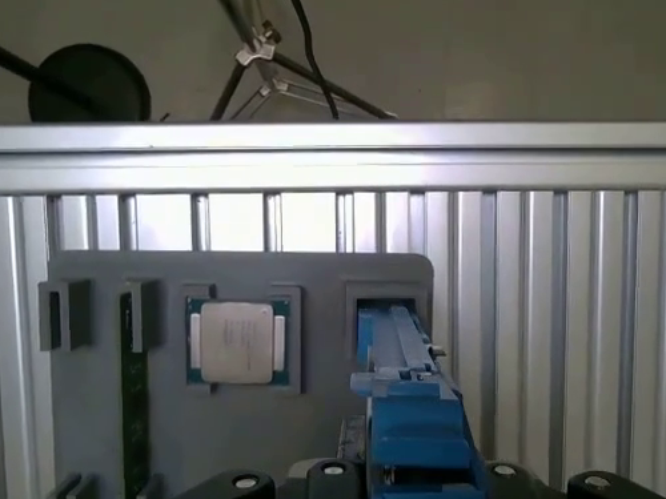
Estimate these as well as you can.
Say which is more distant from the camera: pixel (522,11) or pixel (389,202). Answer in a sentence.
That would be pixel (522,11).
does the camera sit more than 5 inches from the green memory stick at (135,393)
yes
Depth reading at the square chip at (239,341)? Use inches. Tell me briefly.
About 10.7 inches from the camera.
I need to know if pixel (212,242) is closer than 7 inches to the camera.
no
